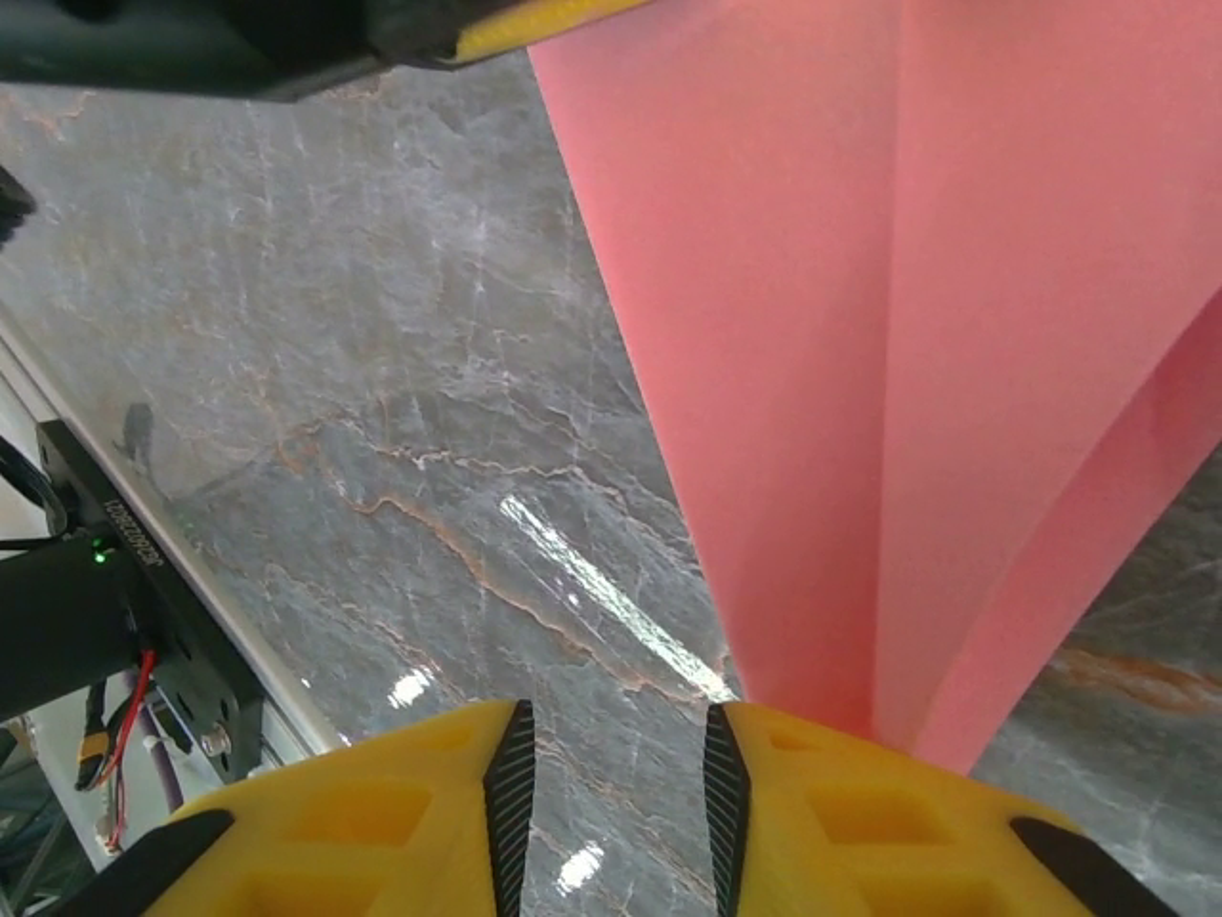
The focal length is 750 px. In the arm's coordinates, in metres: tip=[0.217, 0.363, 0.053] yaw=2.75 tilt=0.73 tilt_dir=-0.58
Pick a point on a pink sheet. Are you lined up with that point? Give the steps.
Pink sheet: pixel (905, 237)
Going straight down, the gripper lands at: (756, 629)
Error right in the picture ≈ 0.015 m
Error up in the picture ≈ 0.059 m
Picture right, in the arm's axes = (cos(yaw), sin(yaw)) = (cos(2.75), sin(2.75)) = (-0.924, 0.382)
Picture up, in the arm's axes = (-sin(yaw), cos(yaw)) = (-0.382, -0.924)
Move = error right × picture right + error up × picture up = 0.015 × (-0.924, 0.382) + 0.059 × (-0.382, -0.924) = (-0.036, -0.049) m
New position = tip + move = (0.217, 0.363) + (-0.036, -0.049) = (0.181, 0.314) m
Distance to move = √((-0.036)² + (-0.049)²) = 0.061 m
Lined up (within 0.02 m)? 0.061 ≥ 0.02, so no
